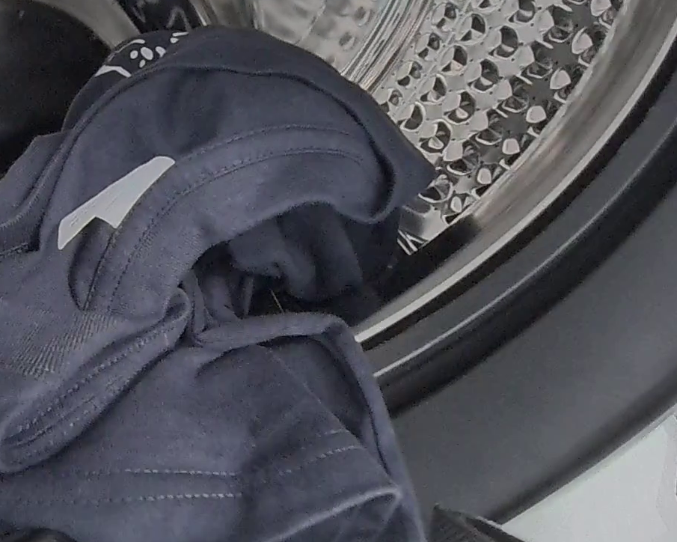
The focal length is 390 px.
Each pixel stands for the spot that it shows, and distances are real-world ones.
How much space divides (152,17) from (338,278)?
0.19 m

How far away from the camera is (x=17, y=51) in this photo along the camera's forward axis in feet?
0.54

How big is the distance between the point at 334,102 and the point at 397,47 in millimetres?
232

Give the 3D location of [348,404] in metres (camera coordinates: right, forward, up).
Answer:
(0.004, 0.111, -0.039)

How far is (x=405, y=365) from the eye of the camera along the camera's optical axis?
0.13 m

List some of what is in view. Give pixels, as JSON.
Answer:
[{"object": "garment", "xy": [173, 392]}, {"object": "dark door seal", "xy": [667, 239]}]

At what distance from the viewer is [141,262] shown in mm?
95

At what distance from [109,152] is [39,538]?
0.348 feet

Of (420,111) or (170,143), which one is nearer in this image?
(170,143)

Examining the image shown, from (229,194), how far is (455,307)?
0.279ft

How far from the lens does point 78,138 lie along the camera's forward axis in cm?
9.8

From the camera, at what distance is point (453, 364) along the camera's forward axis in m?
0.13

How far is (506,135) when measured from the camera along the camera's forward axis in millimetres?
248

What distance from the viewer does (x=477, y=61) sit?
10.34 inches

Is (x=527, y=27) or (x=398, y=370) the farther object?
(x=527, y=27)

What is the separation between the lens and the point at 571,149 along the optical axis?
0.428 feet

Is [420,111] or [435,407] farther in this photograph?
[420,111]

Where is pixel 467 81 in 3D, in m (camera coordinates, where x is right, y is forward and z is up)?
(0.096, 0.269, 0.135)
